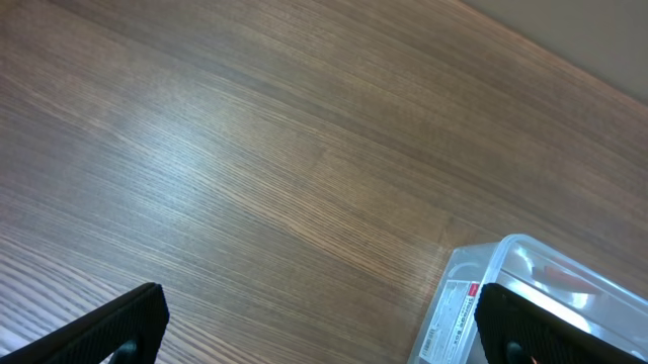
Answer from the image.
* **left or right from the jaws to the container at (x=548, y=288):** Right
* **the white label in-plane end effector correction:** Right: 11.9 cm, then down: 16.4 cm
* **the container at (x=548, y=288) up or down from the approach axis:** Down
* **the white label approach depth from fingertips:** 14.7 cm
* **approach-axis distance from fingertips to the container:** 20.9 cm
